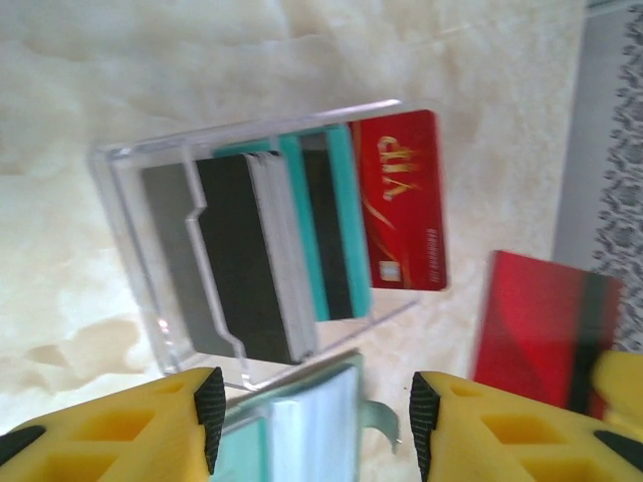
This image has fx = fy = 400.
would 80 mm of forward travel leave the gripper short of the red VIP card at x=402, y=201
yes

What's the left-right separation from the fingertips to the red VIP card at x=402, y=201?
4 cm to the right

